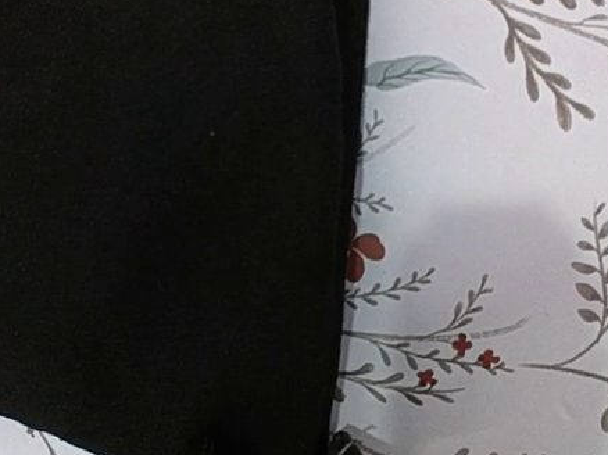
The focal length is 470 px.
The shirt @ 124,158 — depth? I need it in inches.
4.3 inches
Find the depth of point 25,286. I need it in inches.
4.7 inches
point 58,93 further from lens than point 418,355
yes
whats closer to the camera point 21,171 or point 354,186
point 354,186
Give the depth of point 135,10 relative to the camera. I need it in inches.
4.2 inches
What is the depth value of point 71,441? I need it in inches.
4.6 inches
